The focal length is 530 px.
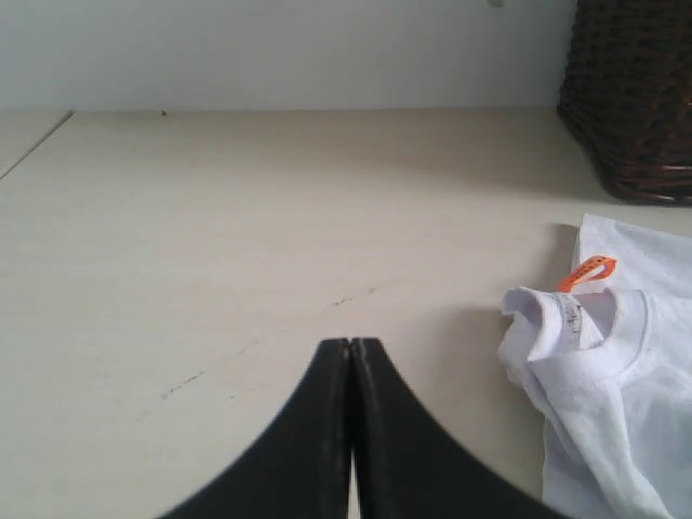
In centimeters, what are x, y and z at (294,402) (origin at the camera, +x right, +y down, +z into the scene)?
(-0.8, 2.8, 8.8)

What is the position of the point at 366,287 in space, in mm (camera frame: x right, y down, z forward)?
(16, 39, 396)

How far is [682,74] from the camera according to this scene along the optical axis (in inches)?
15.45

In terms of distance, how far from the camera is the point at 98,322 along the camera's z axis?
0.375 meters

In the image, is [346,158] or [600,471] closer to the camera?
[600,471]

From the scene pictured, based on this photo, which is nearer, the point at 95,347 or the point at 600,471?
the point at 600,471

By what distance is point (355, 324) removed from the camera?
14.36 inches

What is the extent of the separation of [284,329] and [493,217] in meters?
0.215

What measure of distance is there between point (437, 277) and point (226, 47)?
1.331 ft

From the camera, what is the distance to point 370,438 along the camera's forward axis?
0.256ft

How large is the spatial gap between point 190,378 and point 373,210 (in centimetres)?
22.4

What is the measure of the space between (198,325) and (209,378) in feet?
0.162

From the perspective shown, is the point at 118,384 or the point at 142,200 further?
the point at 142,200

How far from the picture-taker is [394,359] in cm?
33.9

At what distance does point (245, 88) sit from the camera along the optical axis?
0.667 m

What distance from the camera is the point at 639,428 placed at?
0.936 ft

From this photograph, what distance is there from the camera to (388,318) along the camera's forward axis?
1.211 feet
